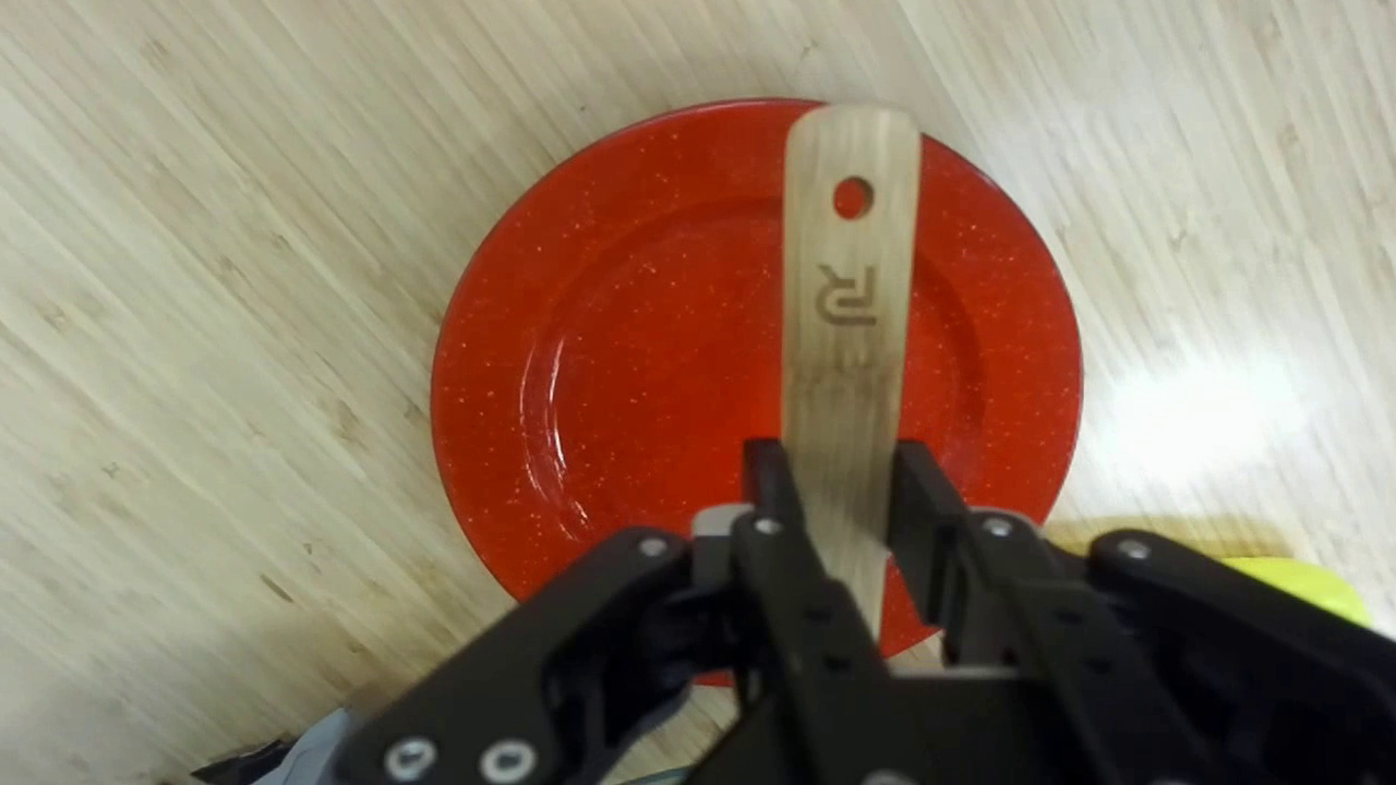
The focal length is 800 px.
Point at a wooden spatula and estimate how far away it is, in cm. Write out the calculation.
Location: (855, 143)
Edge pixels: (783, 367), (902, 370)
Span in the image = sqrt((902 - 783)^2 + (370 - 367)^2) = 119 px
Real span: about 2.3 cm
Depth = focal length * real span / span in the image = 800 * 2.3 / 119 = 15.5 cm
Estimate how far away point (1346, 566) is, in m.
0.377
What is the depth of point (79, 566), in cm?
37.5
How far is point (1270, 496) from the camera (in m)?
0.362
